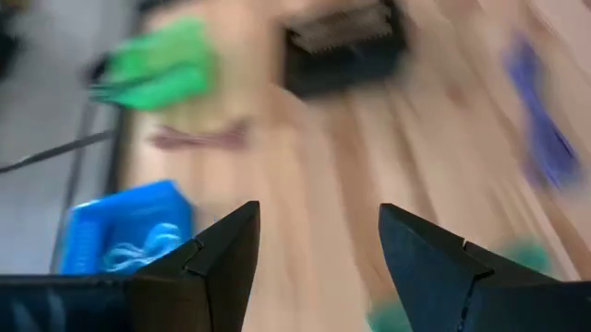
In the image from the wrist camera, what shift lines the gripper up on the blue basket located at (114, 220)?
The horizontal and vertical correction to target the blue basket is 0.260 metres left and 0.149 metres down.
How much farther forward along the gripper's pointing direction is the blue basket than the fingertips?
Measured along the approach axis, the fingertips are short of the blue basket by 0.257 metres.
